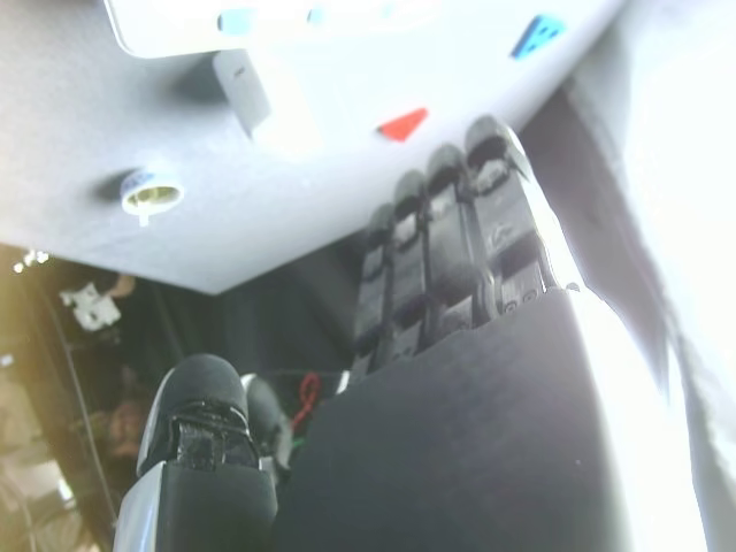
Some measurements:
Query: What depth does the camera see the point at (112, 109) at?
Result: About 217 mm
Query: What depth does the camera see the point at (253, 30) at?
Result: About 173 mm
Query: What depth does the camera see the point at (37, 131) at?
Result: About 203 mm
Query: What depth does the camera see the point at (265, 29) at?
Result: About 175 mm
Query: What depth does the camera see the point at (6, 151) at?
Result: About 204 mm
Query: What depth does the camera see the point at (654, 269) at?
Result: About 642 mm
